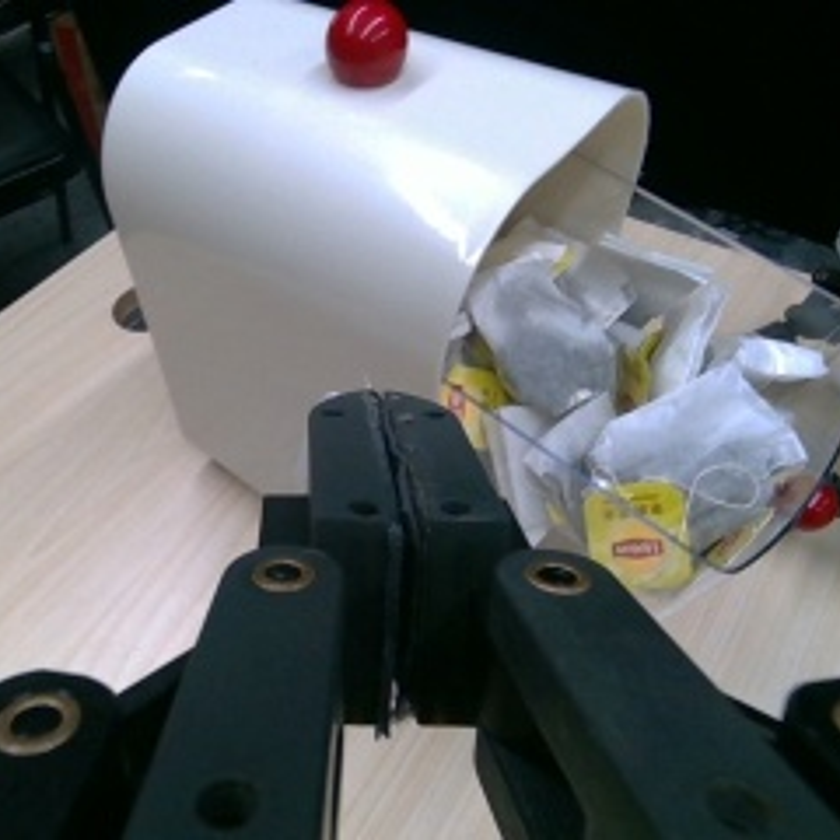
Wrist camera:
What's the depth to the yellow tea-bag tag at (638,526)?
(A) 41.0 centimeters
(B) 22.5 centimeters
B

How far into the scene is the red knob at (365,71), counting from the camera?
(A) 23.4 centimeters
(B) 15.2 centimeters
A

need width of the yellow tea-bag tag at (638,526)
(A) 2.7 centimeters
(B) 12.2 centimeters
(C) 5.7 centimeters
A

